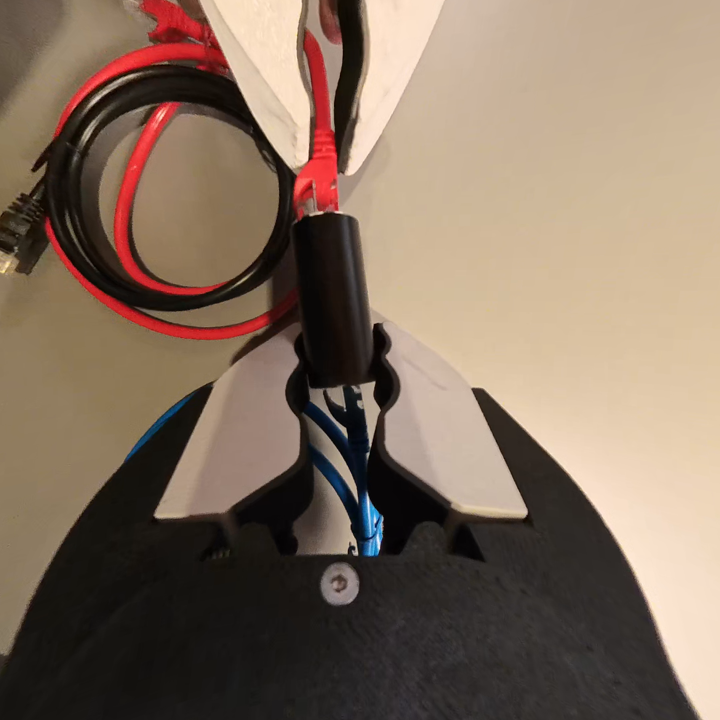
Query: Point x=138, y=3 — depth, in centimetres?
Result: 16.7
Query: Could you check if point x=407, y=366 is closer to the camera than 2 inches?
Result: no
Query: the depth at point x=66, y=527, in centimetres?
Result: 17.4
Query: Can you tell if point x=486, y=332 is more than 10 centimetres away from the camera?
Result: yes
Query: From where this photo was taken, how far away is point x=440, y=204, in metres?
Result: 0.183
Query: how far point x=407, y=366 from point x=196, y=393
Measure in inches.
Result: 2.4
